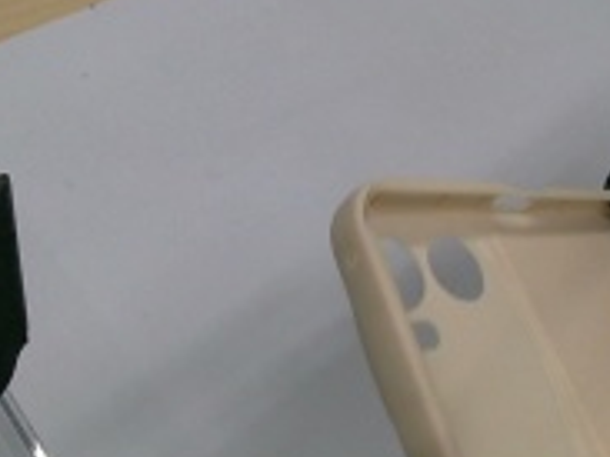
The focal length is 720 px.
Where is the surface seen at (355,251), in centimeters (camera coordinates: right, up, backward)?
(1.1, -0.5, -16.1)

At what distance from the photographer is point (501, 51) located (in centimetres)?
41.8

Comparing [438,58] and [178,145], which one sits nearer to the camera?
[178,145]

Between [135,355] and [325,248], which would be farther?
[325,248]

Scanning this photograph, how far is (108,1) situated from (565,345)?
1.054 feet

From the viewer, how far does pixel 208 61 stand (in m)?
0.383

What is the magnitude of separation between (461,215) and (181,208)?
0.519 feet

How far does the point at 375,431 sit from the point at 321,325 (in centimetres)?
4.7

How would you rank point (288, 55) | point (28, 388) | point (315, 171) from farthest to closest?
point (288, 55)
point (315, 171)
point (28, 388)

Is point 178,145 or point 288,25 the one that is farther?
point 288,25

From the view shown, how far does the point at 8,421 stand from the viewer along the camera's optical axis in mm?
251

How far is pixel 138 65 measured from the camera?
375mm

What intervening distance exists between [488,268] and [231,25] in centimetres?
26.1

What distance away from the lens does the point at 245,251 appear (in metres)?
0.309

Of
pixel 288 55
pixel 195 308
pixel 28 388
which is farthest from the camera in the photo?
pixel 288 55

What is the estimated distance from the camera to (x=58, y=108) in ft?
1.144

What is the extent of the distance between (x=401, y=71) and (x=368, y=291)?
0.261 meters

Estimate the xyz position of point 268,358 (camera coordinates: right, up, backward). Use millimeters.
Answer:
(-14, -50, -279)

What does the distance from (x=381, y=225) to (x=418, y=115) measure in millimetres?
212

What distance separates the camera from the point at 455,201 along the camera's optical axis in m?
0.191

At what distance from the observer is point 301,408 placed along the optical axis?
268mm

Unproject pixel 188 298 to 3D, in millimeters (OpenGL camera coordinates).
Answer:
(-47, -28, -291)

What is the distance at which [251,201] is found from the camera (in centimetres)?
32.6
